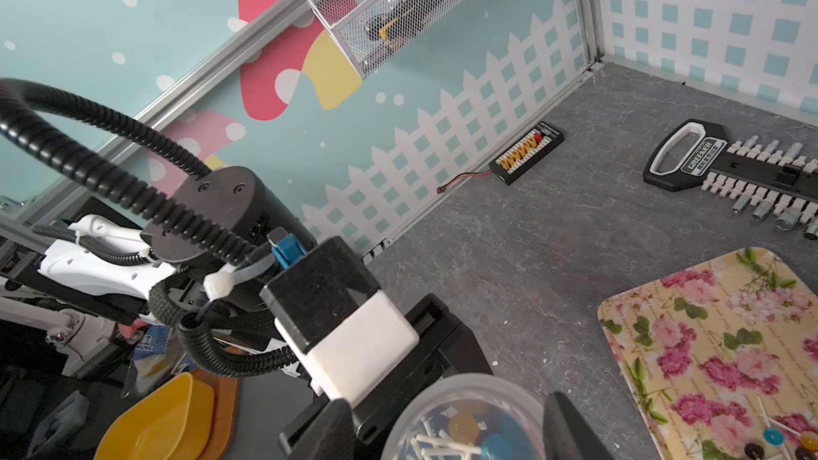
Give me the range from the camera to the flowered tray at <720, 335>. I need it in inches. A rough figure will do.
~16 inches
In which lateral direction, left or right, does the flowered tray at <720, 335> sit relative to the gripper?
right
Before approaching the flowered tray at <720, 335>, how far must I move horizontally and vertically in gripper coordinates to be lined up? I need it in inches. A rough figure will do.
right by 13 inches, then down by 8 inches
